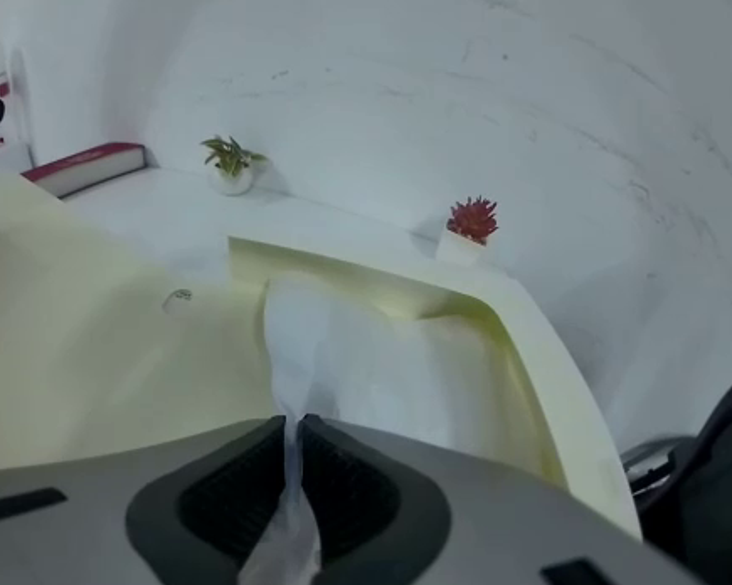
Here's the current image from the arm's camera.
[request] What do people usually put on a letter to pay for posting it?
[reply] A postage stamp
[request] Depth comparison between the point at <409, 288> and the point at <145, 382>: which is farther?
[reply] the point at <409, 288>
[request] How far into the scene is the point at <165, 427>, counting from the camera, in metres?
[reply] 0.093 meters
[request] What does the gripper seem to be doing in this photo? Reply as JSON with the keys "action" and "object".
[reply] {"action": "gripping", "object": "thin white sheet-like material"}
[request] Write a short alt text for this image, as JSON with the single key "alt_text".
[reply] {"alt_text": "A robot gripper's view of a pale yellow recessed surface, with a book and two small potted plants near a white wall"}
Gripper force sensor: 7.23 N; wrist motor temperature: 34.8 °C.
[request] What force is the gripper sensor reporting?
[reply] The gripper force sensor reports 7.23 N.
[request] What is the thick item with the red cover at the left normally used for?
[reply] Reading
